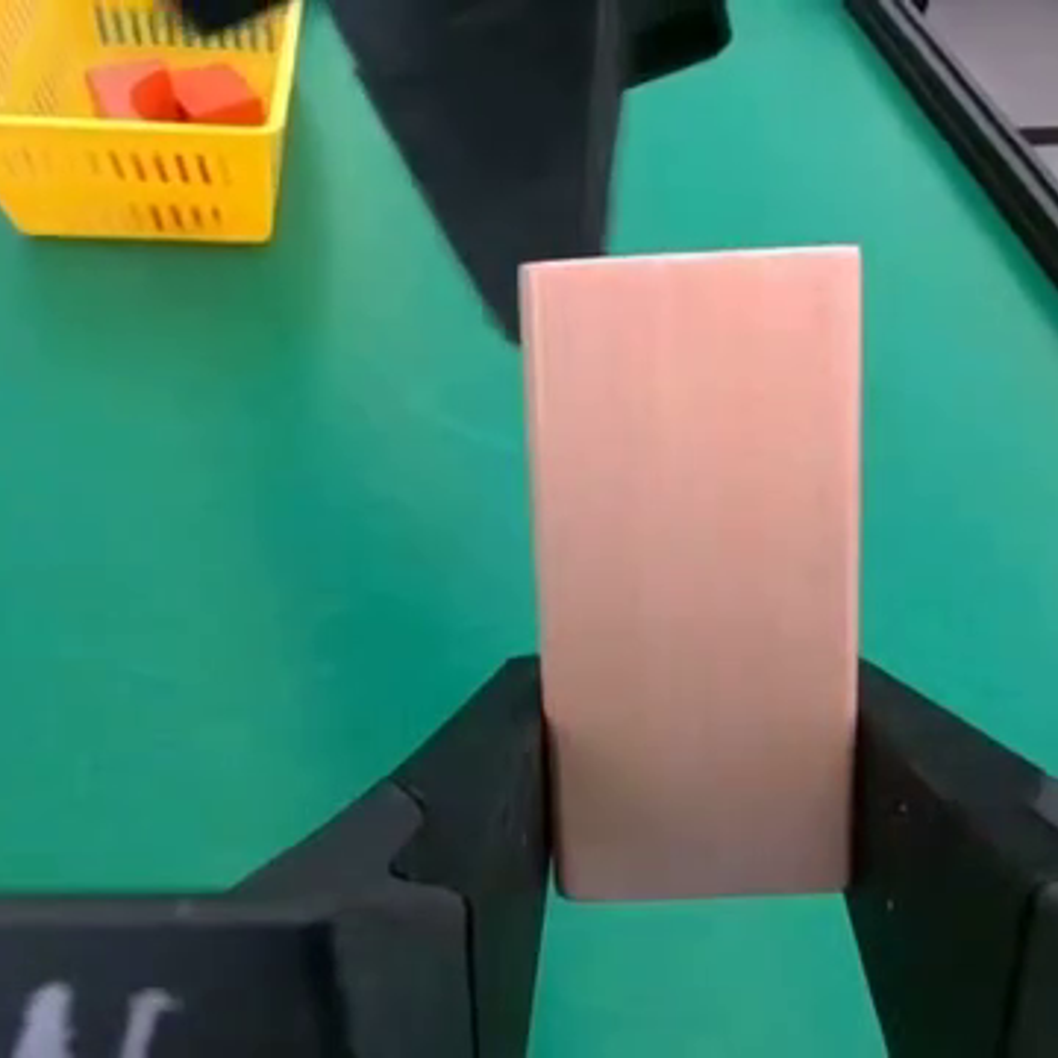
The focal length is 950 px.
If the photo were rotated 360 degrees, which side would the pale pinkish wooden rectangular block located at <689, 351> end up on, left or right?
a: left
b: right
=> b
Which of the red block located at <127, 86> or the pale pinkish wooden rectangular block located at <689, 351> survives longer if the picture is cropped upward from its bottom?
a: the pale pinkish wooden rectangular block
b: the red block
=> b
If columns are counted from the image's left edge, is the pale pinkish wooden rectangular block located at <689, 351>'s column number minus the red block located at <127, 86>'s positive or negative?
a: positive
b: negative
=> a
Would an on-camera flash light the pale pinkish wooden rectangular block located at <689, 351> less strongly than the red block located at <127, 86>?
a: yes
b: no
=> b
